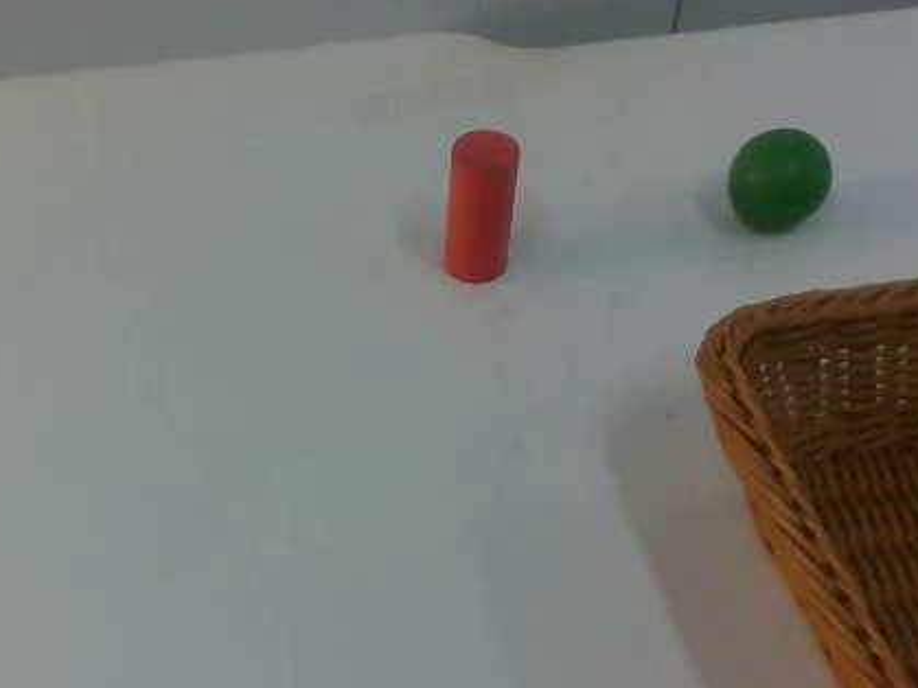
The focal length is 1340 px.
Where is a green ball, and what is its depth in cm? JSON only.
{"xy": [778, 174], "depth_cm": 60.8}
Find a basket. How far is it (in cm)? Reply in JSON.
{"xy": [842, 393], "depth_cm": 52.1}
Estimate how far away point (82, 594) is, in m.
0.515
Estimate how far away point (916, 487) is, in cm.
51.7
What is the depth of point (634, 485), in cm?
53.6
